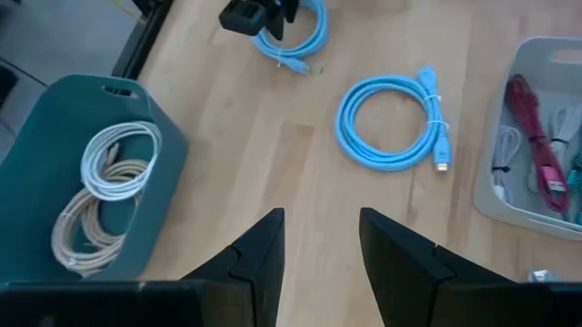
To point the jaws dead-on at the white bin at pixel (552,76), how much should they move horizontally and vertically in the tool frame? 29.2 centimeters right, 3.8 centimeters up.
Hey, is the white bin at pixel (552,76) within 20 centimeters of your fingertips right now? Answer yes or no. No.
